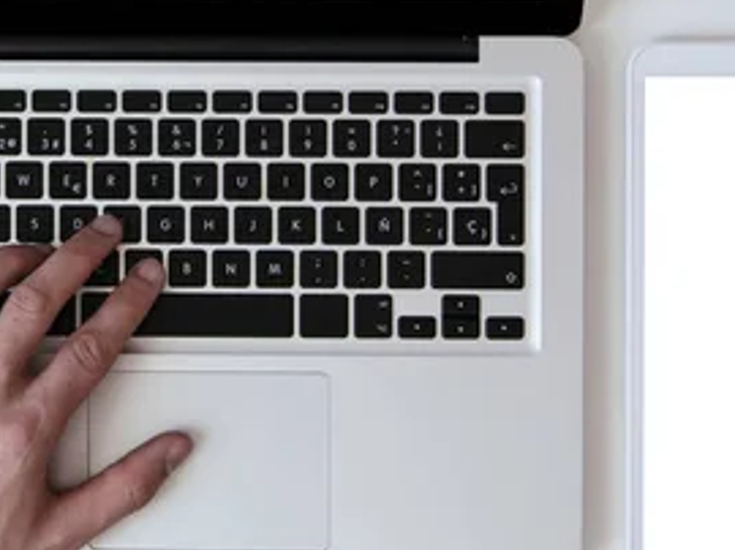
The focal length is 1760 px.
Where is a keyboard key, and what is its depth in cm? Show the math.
Position in the image: (210, 314)
Edges: (83, 311), (292, 317)
Span in the image = sqrt((292 - 83)^2 + (317 - 311)^2) = 209 px
Actual span ≈ 9.0 cm
Depth = focal length * actual span / span in the image = 1760 * 9.0 / 209 = 75.8 cm
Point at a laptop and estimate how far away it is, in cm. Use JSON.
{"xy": [235, 61], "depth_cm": 76.0}
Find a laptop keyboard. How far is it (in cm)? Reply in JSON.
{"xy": [240, 200], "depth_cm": 75.6}
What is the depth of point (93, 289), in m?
0.76
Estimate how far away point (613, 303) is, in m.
0.78
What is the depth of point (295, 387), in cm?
75.5
